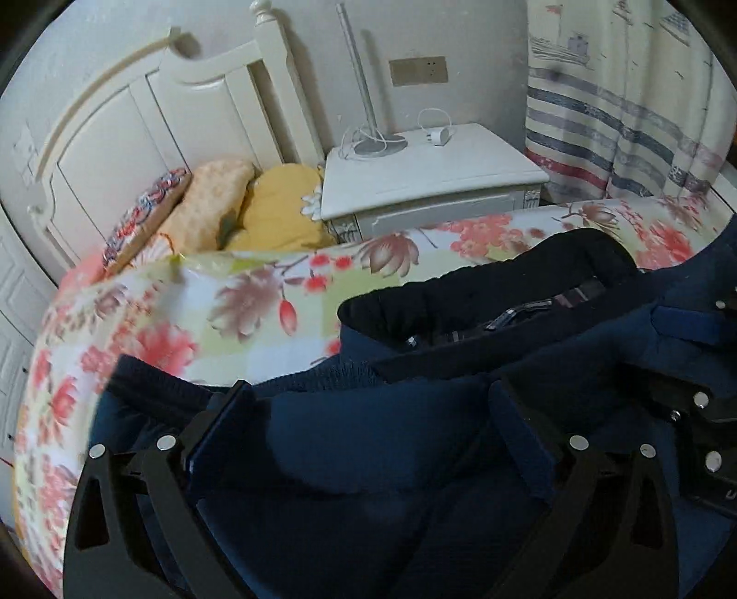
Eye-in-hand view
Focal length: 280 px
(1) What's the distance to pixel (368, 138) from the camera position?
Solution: 29.6 inches
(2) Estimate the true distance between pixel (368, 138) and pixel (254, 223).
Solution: 16.9 inches
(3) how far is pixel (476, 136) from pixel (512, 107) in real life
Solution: 10.2 inches
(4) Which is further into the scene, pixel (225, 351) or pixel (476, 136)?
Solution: Pixel (476, 136)
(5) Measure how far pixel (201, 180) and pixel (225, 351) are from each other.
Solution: 27.1 inches
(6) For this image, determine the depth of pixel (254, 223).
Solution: 24.6 inches
